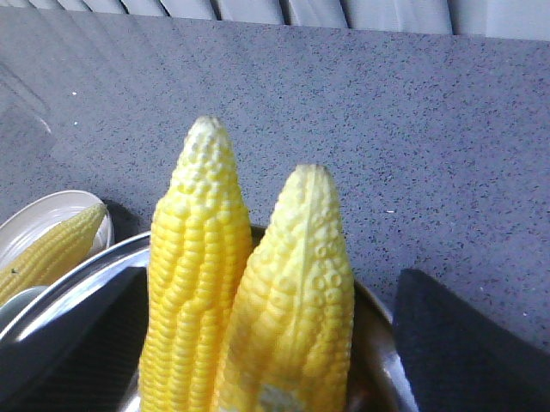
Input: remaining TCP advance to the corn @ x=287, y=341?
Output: Approximately 0.010 metres.
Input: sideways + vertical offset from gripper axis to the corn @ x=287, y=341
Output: 0.004 metres right and 0.023 metres down.
